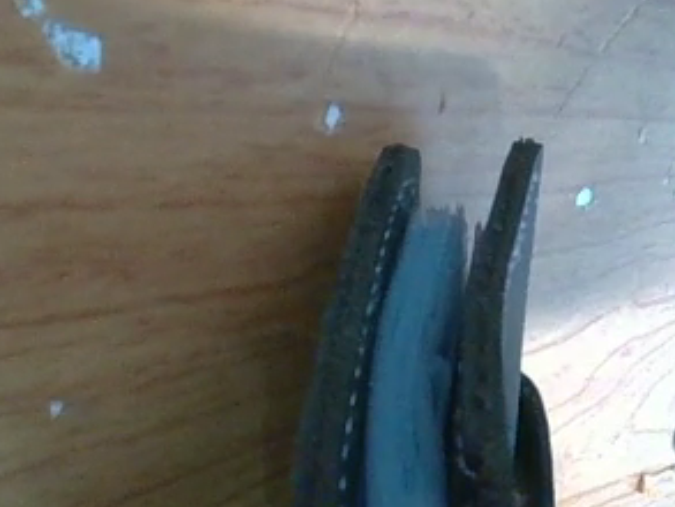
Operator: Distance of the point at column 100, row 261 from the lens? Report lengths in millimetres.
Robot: 86
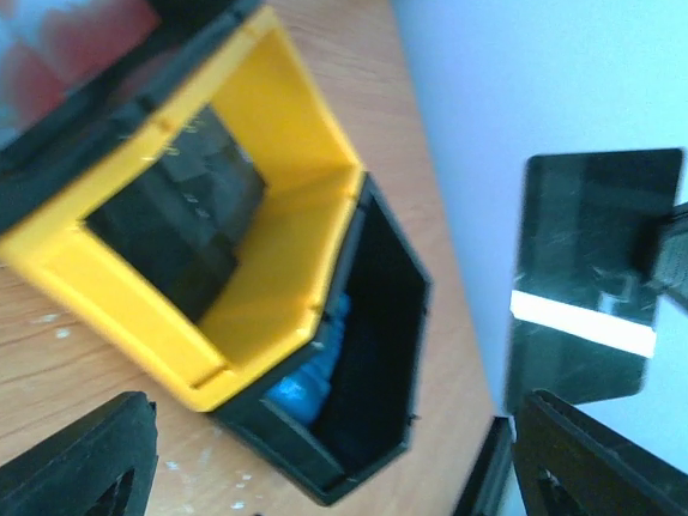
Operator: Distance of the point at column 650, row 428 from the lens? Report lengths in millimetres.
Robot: 672
